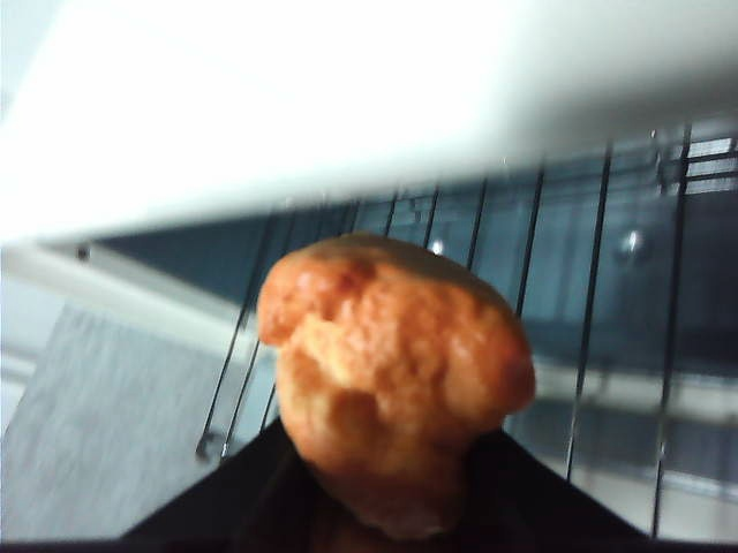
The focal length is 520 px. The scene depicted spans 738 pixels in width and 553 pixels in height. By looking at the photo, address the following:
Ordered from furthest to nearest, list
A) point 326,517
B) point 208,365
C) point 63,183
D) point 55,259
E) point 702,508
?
point 208,365 → point 55,259 → point 702,508 → point 63,183 → point 326,517

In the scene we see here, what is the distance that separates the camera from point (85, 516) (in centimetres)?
44.5

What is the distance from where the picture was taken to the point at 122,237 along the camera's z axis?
0.790 ft

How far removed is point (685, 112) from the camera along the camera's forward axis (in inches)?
3.32

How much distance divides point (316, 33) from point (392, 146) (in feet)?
0.079

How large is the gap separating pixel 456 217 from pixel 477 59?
20.9 centimetres

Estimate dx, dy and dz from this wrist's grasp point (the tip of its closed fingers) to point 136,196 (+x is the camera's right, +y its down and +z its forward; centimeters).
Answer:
(-6.3, -5.0, 1.1)

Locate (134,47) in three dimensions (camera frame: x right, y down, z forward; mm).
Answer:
(-63, -59, 136)

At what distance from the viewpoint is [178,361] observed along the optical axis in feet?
1.493

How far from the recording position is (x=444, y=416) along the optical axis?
0.080 metres

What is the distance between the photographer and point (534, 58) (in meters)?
0.080

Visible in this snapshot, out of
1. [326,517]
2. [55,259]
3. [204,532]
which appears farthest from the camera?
[55,259]

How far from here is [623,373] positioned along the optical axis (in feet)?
0.672

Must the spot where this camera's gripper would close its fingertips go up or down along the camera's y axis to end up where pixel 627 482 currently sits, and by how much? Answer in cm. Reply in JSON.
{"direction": "down", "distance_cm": 5.2}

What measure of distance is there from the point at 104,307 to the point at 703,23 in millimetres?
260

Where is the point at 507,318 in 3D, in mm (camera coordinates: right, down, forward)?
(21, 7, 86)

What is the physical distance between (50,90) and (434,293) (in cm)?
16.9

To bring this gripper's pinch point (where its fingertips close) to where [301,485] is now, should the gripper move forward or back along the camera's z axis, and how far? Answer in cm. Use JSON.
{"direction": "back", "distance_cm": 3.0}

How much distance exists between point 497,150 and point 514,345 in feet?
0.113

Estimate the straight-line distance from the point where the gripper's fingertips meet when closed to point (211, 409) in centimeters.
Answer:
31.1

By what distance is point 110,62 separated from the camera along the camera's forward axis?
0.475 ft

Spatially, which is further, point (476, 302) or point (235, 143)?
point (235, 143)

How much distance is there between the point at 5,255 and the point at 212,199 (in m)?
0.145

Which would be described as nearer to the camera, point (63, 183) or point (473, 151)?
point (473, 151)

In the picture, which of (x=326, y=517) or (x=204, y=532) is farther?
(x=326, y=517)

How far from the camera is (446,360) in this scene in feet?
0.264

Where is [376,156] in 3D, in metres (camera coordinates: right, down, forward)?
(0.000, -0.023, 0.098)
